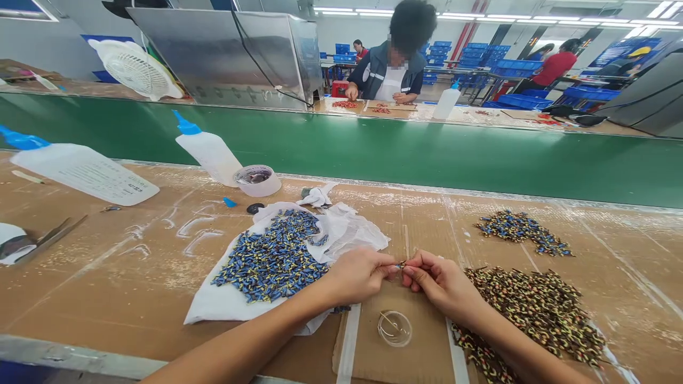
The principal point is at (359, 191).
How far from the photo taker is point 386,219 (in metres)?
0.363

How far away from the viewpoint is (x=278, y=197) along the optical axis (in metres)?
0.416

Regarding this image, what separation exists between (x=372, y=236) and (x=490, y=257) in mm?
218

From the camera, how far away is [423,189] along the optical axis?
449mm

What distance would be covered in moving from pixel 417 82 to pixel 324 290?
1616 mm

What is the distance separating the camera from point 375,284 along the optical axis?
219 mm

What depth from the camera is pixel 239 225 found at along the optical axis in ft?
1.167

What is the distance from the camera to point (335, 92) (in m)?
3.906

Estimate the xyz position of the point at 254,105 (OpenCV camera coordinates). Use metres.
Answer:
(-0.612, -0.670, 0.988)

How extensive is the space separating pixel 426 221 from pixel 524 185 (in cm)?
52.3

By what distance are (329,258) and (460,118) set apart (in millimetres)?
1116

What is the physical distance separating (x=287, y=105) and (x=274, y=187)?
2.769 feet

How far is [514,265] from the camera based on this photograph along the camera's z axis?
0.297 meters

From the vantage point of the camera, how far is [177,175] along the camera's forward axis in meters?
0.502

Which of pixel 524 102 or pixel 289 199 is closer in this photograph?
pixel 289 199

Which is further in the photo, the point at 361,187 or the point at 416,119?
the point at 416,119

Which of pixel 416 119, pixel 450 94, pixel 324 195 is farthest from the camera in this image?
pixel 416 119

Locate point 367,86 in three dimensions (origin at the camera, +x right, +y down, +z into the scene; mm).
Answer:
(60, -1045, 1265)

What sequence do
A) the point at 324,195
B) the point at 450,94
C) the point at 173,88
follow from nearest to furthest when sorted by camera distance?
the point at 324,195 → the point at 450,94 → the point at 173,88

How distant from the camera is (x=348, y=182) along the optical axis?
46.7 centimetres

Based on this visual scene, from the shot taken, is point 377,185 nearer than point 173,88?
Yes

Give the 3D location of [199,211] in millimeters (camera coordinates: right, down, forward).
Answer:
(-368, 60, 388)

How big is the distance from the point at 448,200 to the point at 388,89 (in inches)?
51.11
